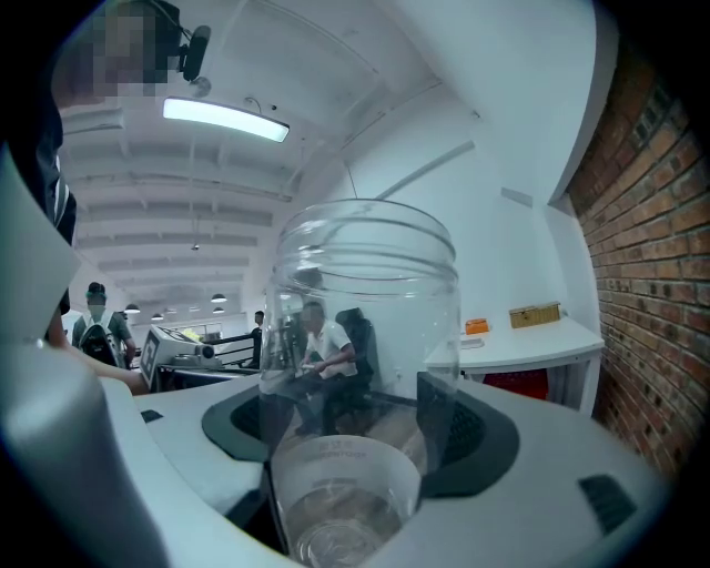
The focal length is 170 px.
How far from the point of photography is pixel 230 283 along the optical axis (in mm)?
5533

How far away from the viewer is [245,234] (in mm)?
4027

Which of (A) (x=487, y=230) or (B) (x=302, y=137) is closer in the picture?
(A) (x=487, y=230)

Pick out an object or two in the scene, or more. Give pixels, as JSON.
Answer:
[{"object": "cup", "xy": [361, 334]}]

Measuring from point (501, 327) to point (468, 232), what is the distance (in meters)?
0.703

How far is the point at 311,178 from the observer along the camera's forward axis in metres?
2.338

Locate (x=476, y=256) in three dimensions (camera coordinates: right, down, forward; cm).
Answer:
(86.9, -19.6, 103.8)

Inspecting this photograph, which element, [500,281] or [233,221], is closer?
[500,281]

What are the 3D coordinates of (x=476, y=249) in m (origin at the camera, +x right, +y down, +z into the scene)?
(0.870, -0.252, 1.034)

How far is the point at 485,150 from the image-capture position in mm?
869

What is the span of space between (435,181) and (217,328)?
8.114 m

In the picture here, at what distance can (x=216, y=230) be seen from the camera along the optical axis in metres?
3.309

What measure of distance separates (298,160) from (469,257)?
2.638 meters

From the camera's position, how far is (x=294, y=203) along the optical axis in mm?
2759

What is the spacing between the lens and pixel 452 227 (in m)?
1.145

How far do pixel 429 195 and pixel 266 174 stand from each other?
2521mm

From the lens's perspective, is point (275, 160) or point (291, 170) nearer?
point (275, 160)

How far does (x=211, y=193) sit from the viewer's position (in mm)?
2178
